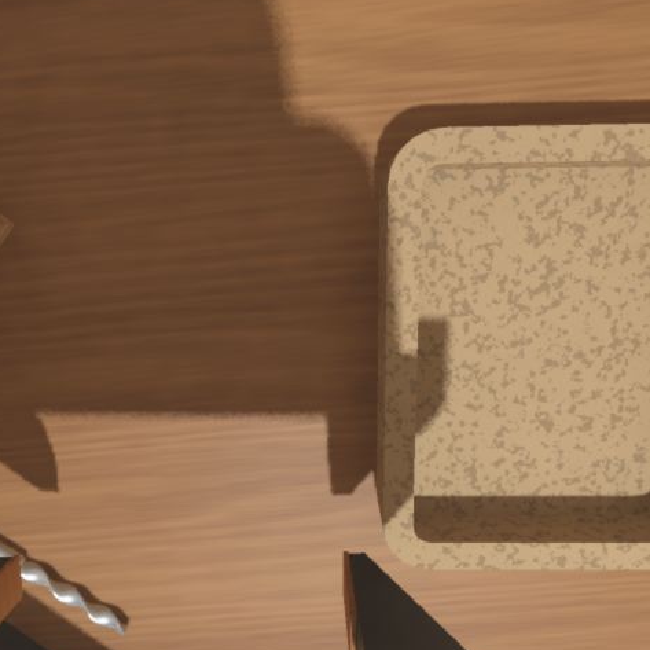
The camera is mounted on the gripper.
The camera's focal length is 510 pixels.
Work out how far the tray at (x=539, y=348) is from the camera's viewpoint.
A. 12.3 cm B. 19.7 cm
A

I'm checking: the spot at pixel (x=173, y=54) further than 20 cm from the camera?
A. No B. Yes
A

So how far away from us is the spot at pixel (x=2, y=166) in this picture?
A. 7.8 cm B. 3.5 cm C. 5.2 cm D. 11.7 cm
D

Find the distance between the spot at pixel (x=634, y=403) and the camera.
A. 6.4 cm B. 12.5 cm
B

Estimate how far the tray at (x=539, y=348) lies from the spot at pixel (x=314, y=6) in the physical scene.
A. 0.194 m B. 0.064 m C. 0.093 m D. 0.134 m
C

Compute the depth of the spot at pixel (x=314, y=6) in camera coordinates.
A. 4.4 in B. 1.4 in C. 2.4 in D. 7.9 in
A

